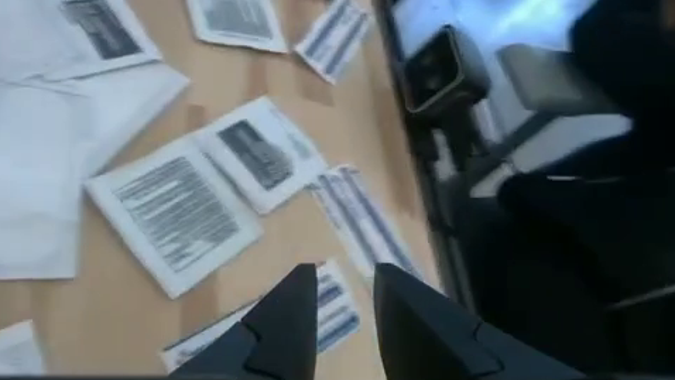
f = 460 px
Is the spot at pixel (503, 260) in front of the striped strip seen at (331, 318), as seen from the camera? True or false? false
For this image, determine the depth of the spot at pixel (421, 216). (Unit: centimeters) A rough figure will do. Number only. 27
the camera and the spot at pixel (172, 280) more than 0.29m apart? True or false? false
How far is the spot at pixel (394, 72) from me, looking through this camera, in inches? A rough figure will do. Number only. 13
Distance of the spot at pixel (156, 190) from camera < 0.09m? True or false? false
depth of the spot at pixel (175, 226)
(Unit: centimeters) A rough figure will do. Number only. 19
